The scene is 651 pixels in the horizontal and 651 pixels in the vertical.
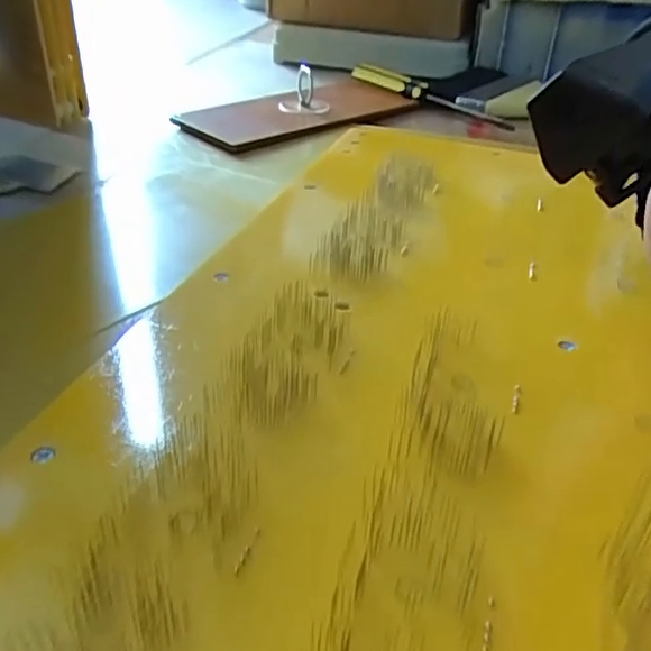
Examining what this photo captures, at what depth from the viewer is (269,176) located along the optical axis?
414 mm

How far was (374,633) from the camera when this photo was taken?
11.8 cm

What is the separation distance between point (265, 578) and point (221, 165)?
0.34 metres

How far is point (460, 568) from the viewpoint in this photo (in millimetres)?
130

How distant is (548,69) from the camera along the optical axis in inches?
22.92

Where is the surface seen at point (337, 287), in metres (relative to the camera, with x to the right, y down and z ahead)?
(0.004, -0.013, 0.224)

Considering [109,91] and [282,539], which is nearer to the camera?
[282,539]

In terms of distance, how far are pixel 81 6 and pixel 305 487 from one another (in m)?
1.06

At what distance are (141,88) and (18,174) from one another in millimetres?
767

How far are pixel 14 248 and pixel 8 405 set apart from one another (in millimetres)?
125

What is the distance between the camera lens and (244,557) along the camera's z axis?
0.426 feet

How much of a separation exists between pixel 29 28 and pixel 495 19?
391 millimetres

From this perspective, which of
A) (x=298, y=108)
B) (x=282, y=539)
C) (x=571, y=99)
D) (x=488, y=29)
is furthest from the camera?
(x=488, y=29)

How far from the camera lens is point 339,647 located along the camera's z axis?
0.12 metres

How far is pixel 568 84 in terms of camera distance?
0.20m

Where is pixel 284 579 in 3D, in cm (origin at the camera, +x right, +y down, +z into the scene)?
(-0.8, 5.0, 12.7)

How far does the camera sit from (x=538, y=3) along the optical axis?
57.2 centimetres

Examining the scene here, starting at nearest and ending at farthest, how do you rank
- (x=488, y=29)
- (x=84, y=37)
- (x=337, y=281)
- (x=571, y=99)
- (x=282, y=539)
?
(x=282, y=539) < (x=571, y=99) < (x=337, y=281) < (x=488, y=29) < (x=84, y=37)

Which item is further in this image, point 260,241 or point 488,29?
point 488,29

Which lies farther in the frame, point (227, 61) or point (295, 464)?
point (227, 61)

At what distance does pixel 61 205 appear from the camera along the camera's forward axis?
370 millimetres

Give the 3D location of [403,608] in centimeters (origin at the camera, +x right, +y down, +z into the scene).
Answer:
(1.5, 5.3, 12.2)

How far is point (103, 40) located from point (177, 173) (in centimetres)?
75.4
